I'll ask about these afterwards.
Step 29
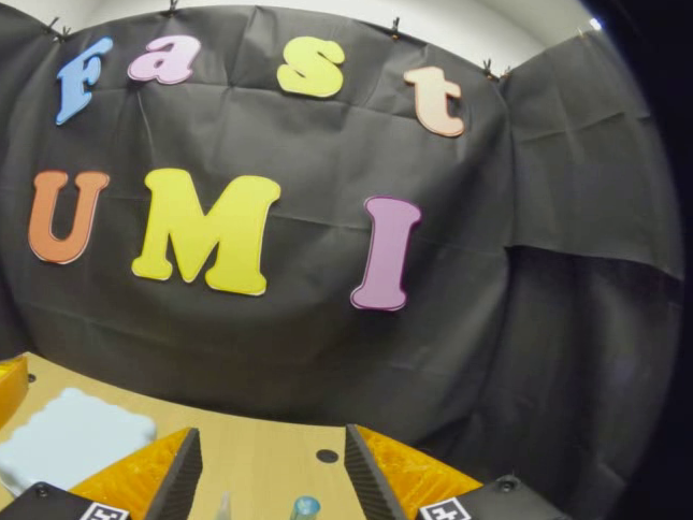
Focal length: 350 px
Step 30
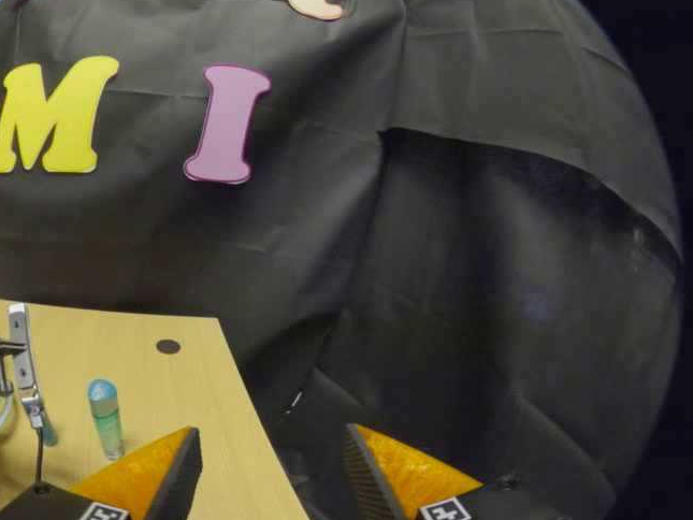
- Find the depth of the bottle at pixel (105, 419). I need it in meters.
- 0.276 metres
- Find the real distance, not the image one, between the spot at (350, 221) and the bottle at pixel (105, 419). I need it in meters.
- 0.851 metres
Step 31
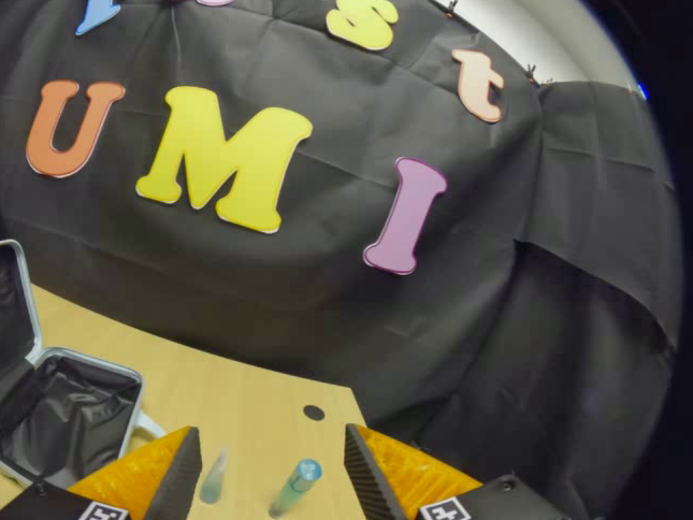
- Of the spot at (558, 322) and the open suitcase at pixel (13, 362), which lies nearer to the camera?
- the open suitcase at pixel (13, 362)
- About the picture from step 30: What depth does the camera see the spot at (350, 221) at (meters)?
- 0.999 metres
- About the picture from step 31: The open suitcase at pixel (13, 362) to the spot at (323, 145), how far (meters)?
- 0.854 metres
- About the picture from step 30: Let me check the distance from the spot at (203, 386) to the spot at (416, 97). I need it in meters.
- 1.024 metres
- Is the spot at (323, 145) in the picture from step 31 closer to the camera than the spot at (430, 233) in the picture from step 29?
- yes
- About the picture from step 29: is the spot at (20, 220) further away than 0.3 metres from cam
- yes
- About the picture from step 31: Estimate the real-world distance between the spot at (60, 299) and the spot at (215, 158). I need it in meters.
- 0.637 metres
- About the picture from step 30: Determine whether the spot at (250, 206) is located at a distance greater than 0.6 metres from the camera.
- yes
